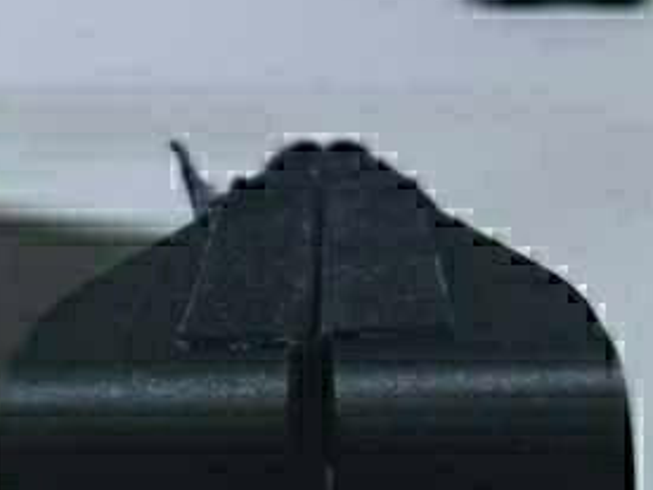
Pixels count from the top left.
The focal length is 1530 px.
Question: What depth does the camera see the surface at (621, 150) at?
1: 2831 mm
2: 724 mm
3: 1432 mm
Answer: 2

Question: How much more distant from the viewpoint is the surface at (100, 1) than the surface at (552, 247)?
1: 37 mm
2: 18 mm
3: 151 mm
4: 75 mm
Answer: 3

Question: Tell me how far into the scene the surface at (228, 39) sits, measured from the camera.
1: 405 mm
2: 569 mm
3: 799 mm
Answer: 3

